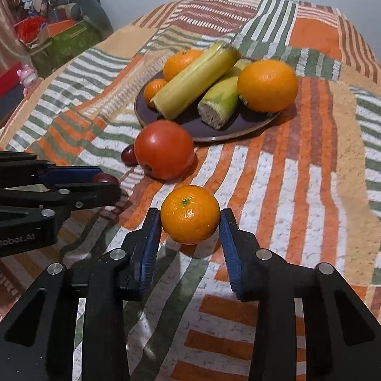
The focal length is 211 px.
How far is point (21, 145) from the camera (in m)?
0.285
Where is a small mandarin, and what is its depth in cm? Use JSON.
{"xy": [189, 223], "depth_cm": 10.5}
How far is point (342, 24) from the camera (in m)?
0.348
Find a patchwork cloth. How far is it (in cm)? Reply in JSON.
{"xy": [313, 177], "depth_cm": 15.8}
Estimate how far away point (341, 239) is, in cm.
10.7
